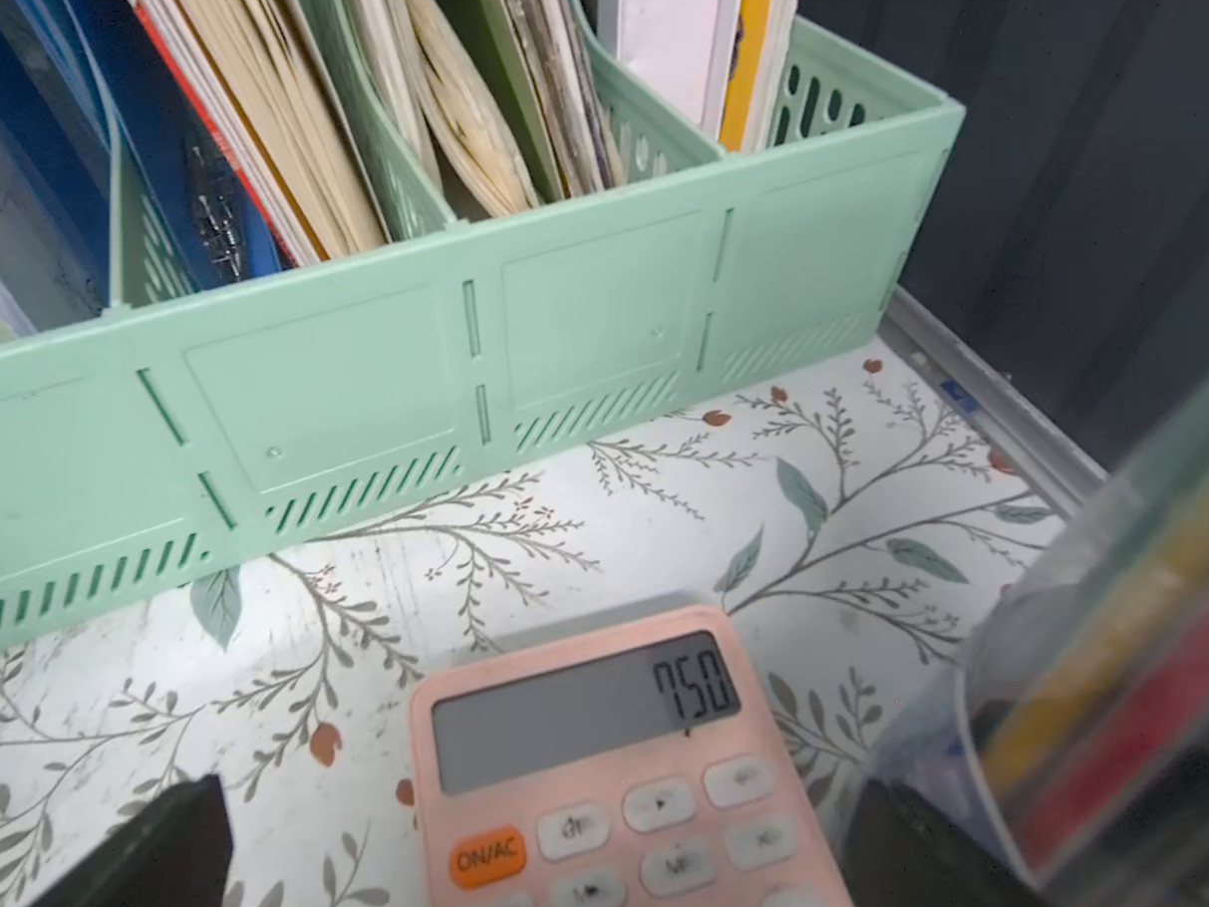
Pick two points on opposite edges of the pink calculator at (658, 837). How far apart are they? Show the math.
True size ≈ 9.1 cm
Edge pixels: (427, 864), (816, 820)
Size in the image = √((816 - 427)² + (864 - 820)²) = 391 px
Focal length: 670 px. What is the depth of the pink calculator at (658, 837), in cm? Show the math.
Depth = focal length · true size / size in the image = 670 · 9.1 / 391 = 15.6 cm
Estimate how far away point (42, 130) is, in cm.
21.5
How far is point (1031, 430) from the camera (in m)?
0.268
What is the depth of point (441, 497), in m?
0.241
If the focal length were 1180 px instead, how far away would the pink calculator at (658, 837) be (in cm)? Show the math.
Depth = focal length · true size / size in the image = 1180 · 9.1 / 391 = 27.5 cm
